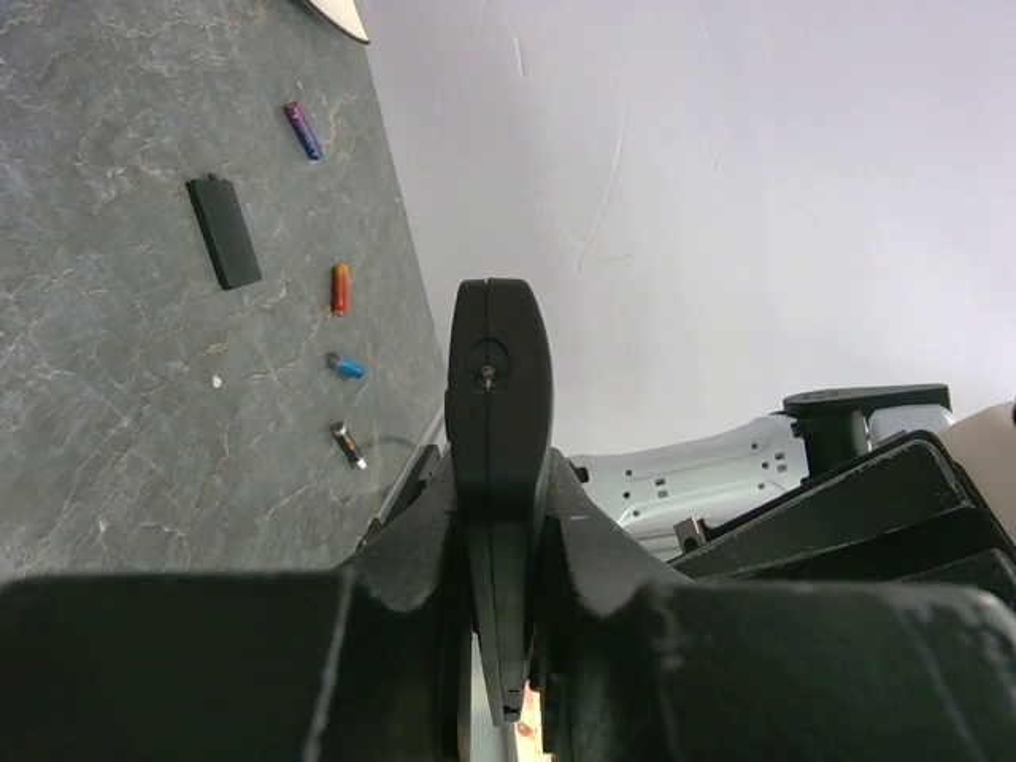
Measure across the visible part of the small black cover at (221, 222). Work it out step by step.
True size ~ 5.6 cm
Opposite edges: (207, 179), (242, 284)
Size in the image = sqrt((242 - 207)**2 + (284 - 179)**2) = 111 px
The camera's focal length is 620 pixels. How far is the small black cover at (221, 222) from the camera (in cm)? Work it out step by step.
Depth = focal length * true size / size in the image = 620 * 5.6 / 111 = 31.3 cm
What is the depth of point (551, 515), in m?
0.10
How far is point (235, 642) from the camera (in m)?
0.03
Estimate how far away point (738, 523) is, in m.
0.18
